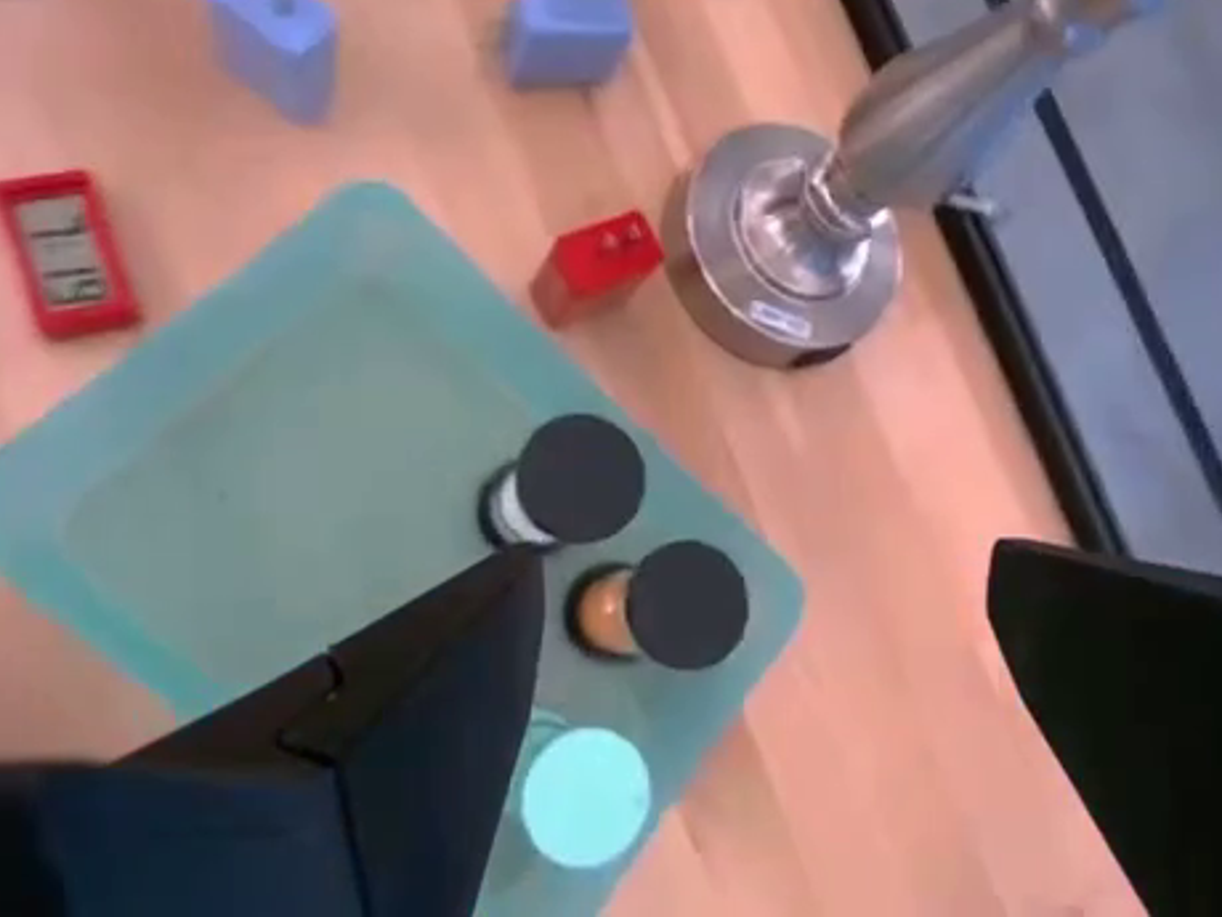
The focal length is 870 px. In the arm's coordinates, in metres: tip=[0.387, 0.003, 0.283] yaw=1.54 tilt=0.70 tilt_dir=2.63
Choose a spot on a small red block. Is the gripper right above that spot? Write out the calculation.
Small red block: at (604, 256)
Going straight down, the gripper lands at: (478, 632)
Error right in the image ~ 0.037 m
Error up in the image ~ 0.160 m
Image right, in the arm's axes = (cos(yaw), sin(yaw)) = (cos(1.54), sin(1.54)) = (0.031, 1.000)
Image up, in the arm's axes = (-sin(yaw), cos(yaw)) = (-1.000, 0.031)
Move = error right * image right + error up * image up = 0.037 * (0.031, 1.000) + 0.160 * (-1.000, 0.031) = (-0.159, 0.042) m
Goal = tip + move = (0.387, 0.003) + (-0.159, 0.042) = (0.228, 0.045) m
Distance to move = sqrt((-0.159)**2 + 0.042**2) = 0.164 m
Lined up (within 0.02 m)? 0.164 >= 0.02, so no
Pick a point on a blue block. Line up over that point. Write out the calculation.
Blue block: at (569, 17)
Going straight down, the gripper lands at: (478, 632)
Error right in the image ~ 0.018 m
Error up in the image ~ 0.284 m
Image right, in the arm's axes = (cos(yaw), sin(yaw)) = (cos(1.54), sin(1.54)) = (0.031, 1.000)
Image up, in the arm's axes = (-sin(yaw), cos(yaw)) = (-1.000, 0.031)
Move = error right * image right + error up * image up = 0.018 * (0.031, 1.000) + 0.284 * (-1.000, 0.031) = (-0.283, 0.027) m
Goal = tip + move = (0.387, 0.003) + (-0.283, 0.027) = (0.104, 0.030) m
Distance to move = sqrt((-0.283)**2 + 0.027**2) = 0.284 m
Lined up to begin with (within 0.02 m)? 0.284 >= 0.02, so no
